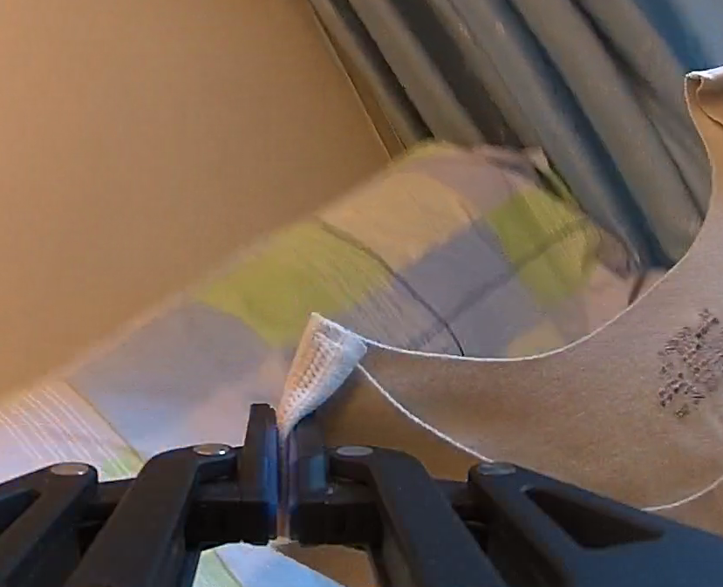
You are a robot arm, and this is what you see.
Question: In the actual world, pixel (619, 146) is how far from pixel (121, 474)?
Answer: 664 mm

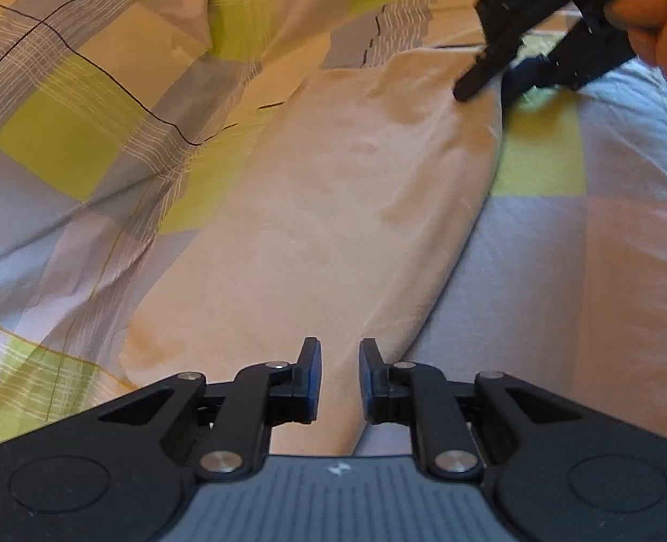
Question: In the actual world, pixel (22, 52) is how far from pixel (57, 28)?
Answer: 64 mm

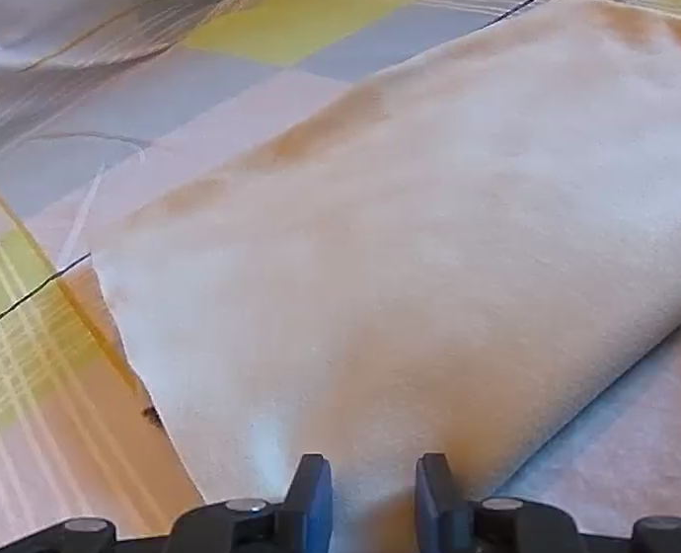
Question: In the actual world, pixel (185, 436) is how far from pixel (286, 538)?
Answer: 89 mm

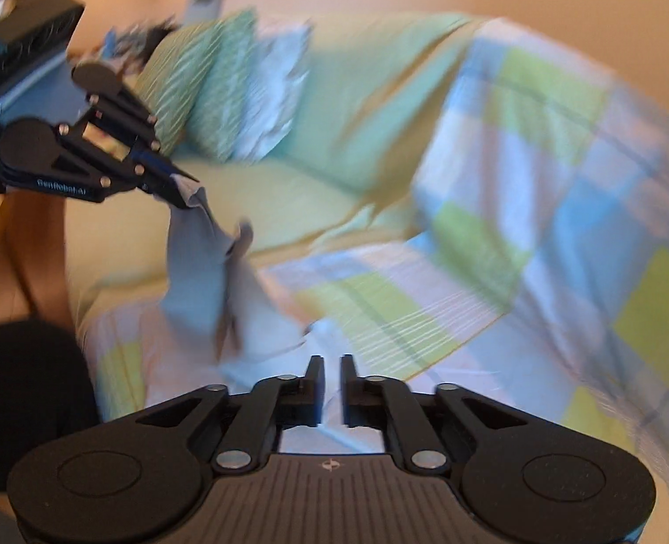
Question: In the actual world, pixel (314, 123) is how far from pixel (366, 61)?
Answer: 204 mm

